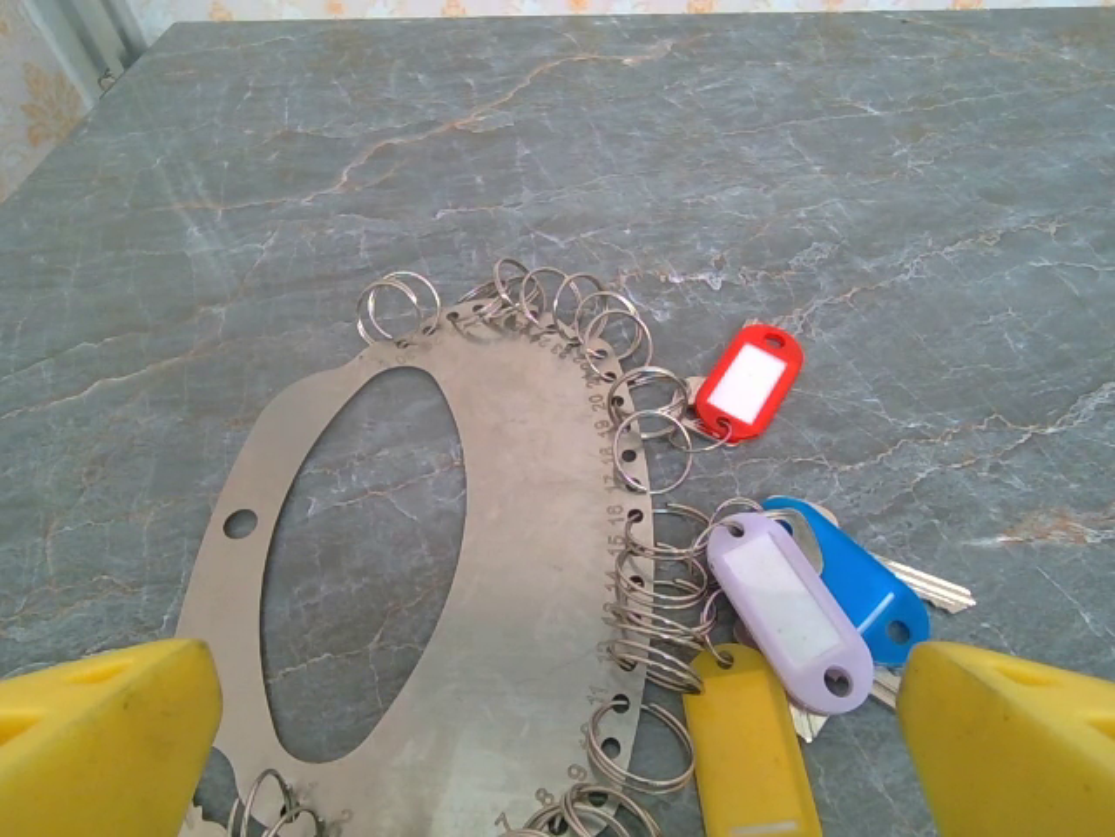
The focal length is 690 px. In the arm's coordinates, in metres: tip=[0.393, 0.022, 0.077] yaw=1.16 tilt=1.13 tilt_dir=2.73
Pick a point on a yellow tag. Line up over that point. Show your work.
Yellow tag: pixel (753, 783)
Where the gripper would land: (565, 781)
Offset right in the image ≈ 0.038 m
Offset up in the image ≈ -0.002 m
Image right, in the arm's axes = (cos(yaw), sin(yaw)) = (cos(1.16), sin(1.16)) = (0.399, 0.917)
Image up, in the arm's axes = (-sin(yaw), cos(yaw)) = (-0.917, 0.399)
Move = offset right × image right + offset up × image up = 0.038 × (0.399, 0.917) + (-0.002) × (-0.917, 0.399) = (0.017, 0.034) m
Goal = tip + move = (0.393, 0.022) + (0.017, 0.034) = (0.410, 0.056) m
Length of the move = √(0.017² + 0.034²) = 0.038 m
Lined up already (within 0.02 m)? 0.038 ≥ 0.02, so no
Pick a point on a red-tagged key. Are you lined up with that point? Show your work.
Red-tagged key: pixel (744, 391)
Where the gripper would land: (565, 781)
Offset right in the image ≈ 0.054 m
Offset up in the image ≈ 0.103 m
Image right, in the arm's axes = (cos(yaw), sin(yaw)) = (cos(1.16), sin(1.16)) = (0.399, 0.917)
Image up, in the arm's axes = (-sin(yaw), cos(yaw)) = (-0.917, 0.399)
Move = offset right × image right + offset up × image up = 0.054 × (0.399, 0.917) + 0.103 × (-0.917, 0.399) = (-0.073, 0.091) m
Goal = tip + move = (0.393, 0.022) + (-0.073, 0.091) = (0.320, 0.113) m
Length of the move = √((-0.073)² + 0.091²) = 0.117 m
Lined up (within 0.02 m)? 0.117 ≥ 0.02, so no
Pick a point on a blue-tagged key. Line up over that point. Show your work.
Blue-tagged key: pixel (889, 614)
Where the gripper would land: (565, 781)
Offset right in the image ≈ 0.076 m
Offset up in the image ≈ 0.033 m
Image right, in the arm's axes = (cos(yaw), sin(yaw)) = (cos(1.16), sin(1.16)) = (0.399, 0.917)
Image up, in the arm's axes = (-sin(yaw), cos(yaw)) = (-0.917, 0.399)
Move = offset right × image right + offset up × image up = 0.076 × (0.399, 0.917) + 0.033 × (-0.917, 0.399) = (0.000, 0.083) m
Goal = tip + move = (0.393, 0.022) + (0.000, 0.083) = (0.393, 0.105) m
Length of the move = √(0.000² + 0.083²) = 0.083 m
Lined up already (within 0.02 m)? 0.083 ≥ 0.02, so no
